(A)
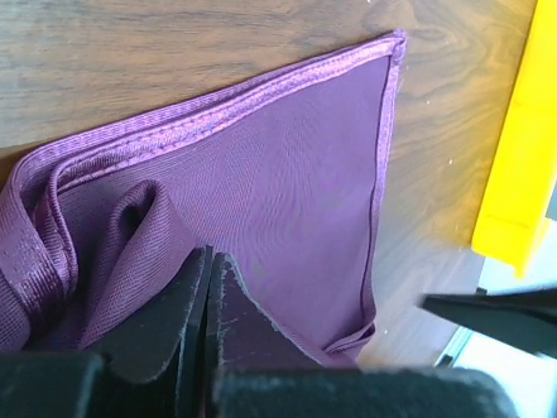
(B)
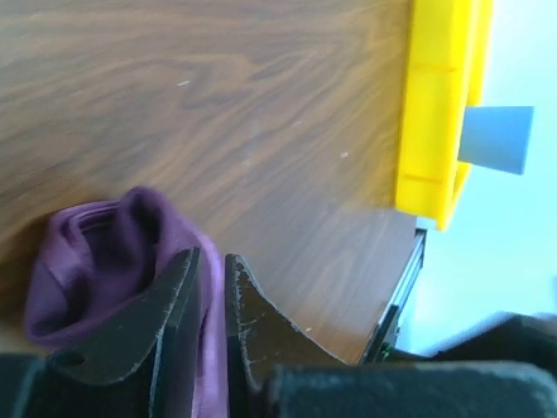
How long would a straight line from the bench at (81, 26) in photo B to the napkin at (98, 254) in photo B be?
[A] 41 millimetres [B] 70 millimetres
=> B
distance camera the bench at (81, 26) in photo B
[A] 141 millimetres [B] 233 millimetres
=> A
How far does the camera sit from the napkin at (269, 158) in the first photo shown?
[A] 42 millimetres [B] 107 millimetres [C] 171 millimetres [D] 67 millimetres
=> C
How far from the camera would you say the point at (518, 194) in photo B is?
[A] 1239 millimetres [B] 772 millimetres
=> B
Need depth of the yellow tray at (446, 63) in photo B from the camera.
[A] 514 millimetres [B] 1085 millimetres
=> A
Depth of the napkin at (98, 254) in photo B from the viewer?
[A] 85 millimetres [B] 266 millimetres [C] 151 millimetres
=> C
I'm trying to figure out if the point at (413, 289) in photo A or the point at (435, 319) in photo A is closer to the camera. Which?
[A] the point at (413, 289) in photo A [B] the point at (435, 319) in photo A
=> A
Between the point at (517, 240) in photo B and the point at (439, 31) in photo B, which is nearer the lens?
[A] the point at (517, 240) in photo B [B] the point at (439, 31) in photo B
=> B
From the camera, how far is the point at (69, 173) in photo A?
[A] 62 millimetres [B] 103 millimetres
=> B
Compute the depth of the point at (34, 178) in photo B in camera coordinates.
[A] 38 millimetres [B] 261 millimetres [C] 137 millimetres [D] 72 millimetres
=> C
